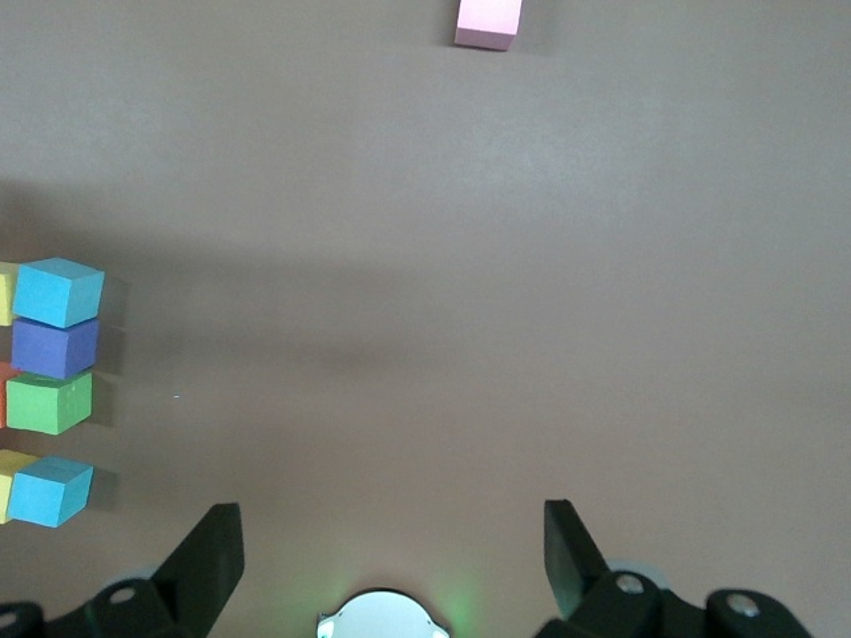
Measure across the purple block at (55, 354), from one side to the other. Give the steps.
Actual span ≈ 5.9 cm
Edges: (55, 328), (55, 378)
Span in the image = 378 - 328 = 50 px
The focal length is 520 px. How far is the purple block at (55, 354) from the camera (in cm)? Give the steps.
Distance = focal length · actual span / span in the image = 520 · 5.9 / 50 = 61.4 cm
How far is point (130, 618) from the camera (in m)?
0.096
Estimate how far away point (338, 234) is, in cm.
60.9
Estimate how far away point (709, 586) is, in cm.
71.0
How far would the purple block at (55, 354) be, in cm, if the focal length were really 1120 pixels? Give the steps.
Distance = focal length · actual span / span in the image = 1120 · 5.9 / 50 = 132.2 cm
